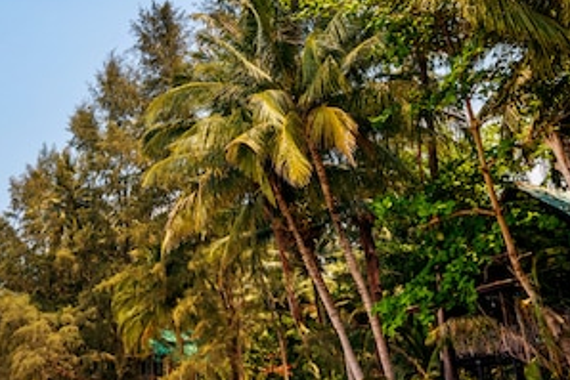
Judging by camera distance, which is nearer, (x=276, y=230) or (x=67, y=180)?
(x=276, y=230)

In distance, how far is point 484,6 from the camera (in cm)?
897

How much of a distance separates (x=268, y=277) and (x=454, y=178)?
10610 millimetres

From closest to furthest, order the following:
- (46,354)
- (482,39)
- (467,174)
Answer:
(482,39), (467,174), (46,354)

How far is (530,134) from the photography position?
11.8 meters

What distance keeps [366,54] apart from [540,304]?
19.9 feet

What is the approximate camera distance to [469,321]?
13.8 meters

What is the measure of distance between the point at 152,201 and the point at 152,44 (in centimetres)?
661

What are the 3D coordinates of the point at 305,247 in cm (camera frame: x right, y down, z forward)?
(40, 135, 1382)

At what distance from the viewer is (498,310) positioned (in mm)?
20172

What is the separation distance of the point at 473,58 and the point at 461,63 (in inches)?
40.0

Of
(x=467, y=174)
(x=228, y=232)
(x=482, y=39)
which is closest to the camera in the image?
(x=482, y=39)

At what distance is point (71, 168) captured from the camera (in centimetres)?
2722

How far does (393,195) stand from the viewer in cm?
1216

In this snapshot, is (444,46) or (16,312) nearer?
(444,46)

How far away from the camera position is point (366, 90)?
1316 cm

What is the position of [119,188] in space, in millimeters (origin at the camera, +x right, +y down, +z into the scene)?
(-7989, -103, 26231)

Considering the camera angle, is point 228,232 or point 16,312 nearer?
point 228,232

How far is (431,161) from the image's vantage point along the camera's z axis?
541 inches

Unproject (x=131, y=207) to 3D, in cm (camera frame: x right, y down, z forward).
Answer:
(-672, 73, 2376)

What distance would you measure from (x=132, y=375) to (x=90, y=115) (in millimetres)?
13141

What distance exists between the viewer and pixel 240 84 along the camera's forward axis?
13.7 metres

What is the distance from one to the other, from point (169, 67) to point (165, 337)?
13829 mm
